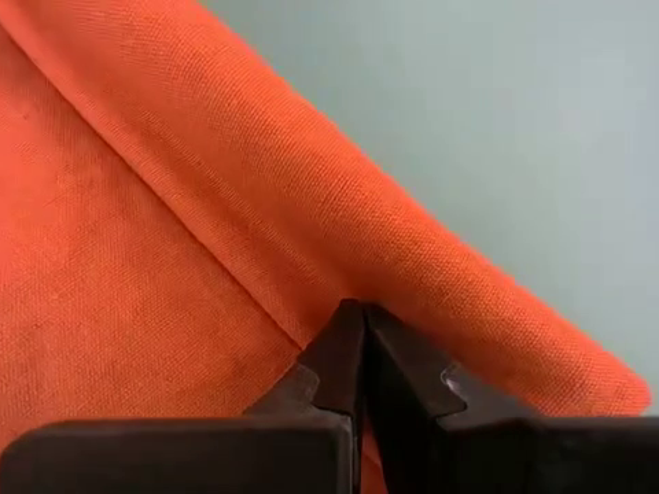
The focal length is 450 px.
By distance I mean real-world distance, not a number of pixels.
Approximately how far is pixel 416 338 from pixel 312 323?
41 mm

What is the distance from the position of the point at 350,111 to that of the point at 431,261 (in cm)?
6.6

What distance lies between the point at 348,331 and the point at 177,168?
64 mm

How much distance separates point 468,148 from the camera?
0.150 m

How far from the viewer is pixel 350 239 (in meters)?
0.107

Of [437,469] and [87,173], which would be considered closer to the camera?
[437,469]

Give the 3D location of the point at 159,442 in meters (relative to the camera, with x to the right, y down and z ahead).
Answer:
(-0.014, 0.016, 0.035)

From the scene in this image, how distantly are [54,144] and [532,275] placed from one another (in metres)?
0.148

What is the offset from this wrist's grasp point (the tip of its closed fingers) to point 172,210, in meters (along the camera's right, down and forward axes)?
(-0.052, -0.030, 0.013)

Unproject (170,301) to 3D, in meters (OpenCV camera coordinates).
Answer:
(-0.043, 0.015, 0.118)

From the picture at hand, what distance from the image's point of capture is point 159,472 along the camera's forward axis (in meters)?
0.036

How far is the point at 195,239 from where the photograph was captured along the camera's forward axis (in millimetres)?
124

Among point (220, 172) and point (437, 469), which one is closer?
point (437, 469)

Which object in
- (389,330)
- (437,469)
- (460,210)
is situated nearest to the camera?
(437,469)

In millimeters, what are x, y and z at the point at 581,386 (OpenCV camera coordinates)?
(52, 29, 92)

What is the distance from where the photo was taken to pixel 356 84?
14.7cm

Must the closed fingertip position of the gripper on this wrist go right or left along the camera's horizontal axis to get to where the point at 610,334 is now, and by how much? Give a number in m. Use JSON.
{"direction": "right", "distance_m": 0.083}

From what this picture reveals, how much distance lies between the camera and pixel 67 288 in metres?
0.112

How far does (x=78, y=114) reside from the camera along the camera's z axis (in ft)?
0.408

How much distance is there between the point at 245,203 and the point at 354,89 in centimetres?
5.9

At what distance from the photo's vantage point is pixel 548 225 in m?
0.150

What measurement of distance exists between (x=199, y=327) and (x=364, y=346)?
0.053 meters

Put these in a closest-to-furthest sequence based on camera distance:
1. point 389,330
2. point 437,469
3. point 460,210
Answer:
point 437,469 < point 389,330 < point 460,210

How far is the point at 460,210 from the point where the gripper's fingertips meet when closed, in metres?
0.057

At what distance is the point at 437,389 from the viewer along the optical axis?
0.216ft

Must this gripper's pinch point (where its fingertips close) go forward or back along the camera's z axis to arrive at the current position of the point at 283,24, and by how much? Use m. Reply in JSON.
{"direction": "forward", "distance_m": 0.036}

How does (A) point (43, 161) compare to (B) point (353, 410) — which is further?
(A) point (43, 161)
